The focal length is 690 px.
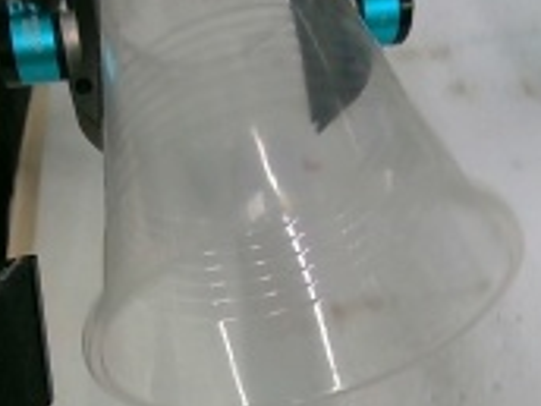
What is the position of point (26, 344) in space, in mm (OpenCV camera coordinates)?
(-34, 20, 93)

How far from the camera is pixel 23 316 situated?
9.3 cm

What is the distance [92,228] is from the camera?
340 millimetres

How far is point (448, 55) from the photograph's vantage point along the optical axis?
429 millimetres

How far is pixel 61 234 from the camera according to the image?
337 millimetres

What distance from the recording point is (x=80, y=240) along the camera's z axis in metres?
0.34

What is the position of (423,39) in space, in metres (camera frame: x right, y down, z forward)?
(0.094, -0.101, 0.440)

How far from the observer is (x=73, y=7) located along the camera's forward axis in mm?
150

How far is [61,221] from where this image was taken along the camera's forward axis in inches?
13.52

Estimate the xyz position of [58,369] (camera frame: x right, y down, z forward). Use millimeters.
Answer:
(-91, 72, 285)

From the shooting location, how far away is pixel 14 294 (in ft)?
0.29

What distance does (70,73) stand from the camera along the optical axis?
154 mm

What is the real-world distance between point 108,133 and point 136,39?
0.02m

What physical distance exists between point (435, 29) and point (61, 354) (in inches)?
11.99
